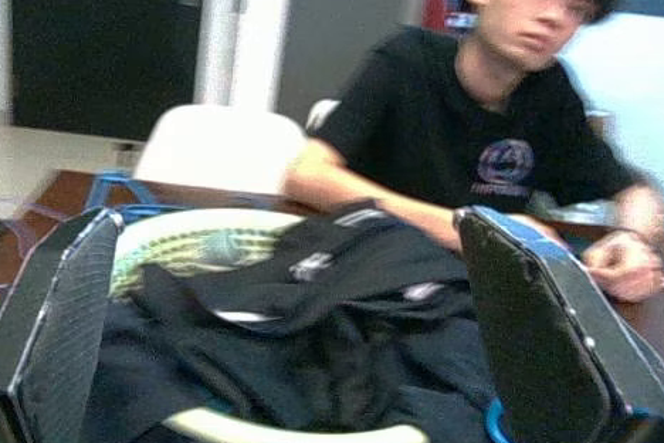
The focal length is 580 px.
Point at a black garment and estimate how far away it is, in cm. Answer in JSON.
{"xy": [405, 128], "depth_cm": 98.2}
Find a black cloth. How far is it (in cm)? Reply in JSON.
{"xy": [345, 334], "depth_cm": 40.5}
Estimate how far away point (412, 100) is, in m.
0.967
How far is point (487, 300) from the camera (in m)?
0.097
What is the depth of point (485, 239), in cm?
9.8
